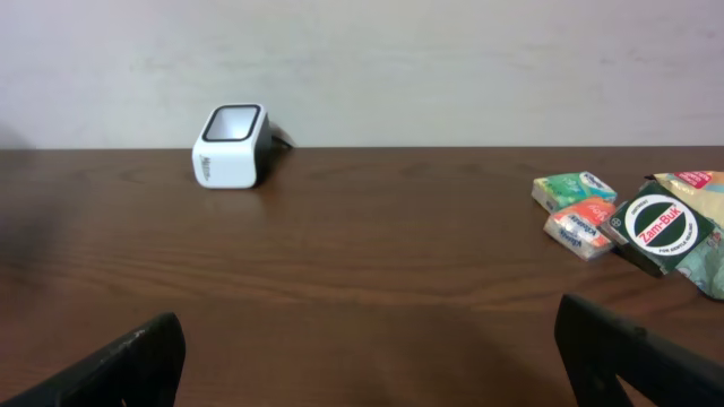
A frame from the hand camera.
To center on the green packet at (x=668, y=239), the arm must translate right.
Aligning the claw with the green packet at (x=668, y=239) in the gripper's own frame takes 0.27 meters right and 0.09 meters down.
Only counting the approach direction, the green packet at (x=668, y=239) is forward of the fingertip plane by 0.21 meters.
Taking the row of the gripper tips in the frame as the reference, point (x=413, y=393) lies below it.
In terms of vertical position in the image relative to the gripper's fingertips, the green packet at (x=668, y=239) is further up.
